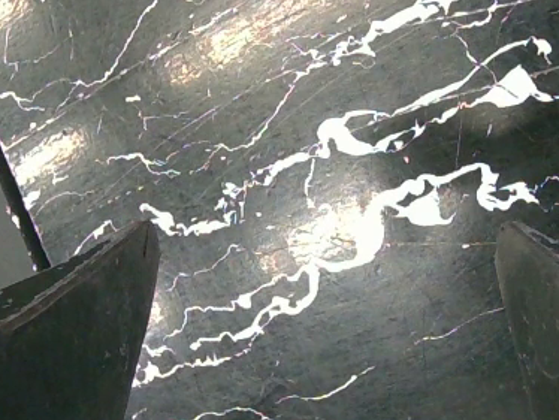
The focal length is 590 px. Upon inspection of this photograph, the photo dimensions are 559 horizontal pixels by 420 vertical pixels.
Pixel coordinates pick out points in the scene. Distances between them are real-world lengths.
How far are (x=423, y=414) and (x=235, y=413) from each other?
94 millimetres

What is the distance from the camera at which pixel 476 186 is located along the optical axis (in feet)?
0.77

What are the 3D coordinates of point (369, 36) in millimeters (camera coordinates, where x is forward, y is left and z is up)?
(243, -39, 74)

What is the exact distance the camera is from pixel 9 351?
3.42 inches

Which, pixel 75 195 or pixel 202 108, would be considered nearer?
pixel 202 108

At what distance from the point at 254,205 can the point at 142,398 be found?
12.4cm

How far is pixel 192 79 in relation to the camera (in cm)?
28.0

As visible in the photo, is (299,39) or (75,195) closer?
(299,39)

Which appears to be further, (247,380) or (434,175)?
(247,380)

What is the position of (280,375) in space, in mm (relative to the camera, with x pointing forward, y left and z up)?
(286, -1, -78)

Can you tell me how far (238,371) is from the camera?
0.967ft

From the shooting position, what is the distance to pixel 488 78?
22.7 centimetres

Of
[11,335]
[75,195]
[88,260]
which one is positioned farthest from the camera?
[75,195]

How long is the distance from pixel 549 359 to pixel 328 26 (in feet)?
0.59

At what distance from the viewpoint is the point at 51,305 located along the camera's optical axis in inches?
3.86

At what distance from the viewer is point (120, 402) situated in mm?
130

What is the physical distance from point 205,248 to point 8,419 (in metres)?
0.20

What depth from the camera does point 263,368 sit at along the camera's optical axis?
0.947ft

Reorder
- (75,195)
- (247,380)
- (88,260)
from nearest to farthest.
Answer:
(88,260) < (247,380) < (75,195)

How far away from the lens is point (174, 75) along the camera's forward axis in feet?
0.93

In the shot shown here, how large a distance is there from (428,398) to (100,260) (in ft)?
0.61

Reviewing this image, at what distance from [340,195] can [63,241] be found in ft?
0.52

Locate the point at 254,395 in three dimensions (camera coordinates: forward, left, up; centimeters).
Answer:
(29.3, 1.1, -8.9)
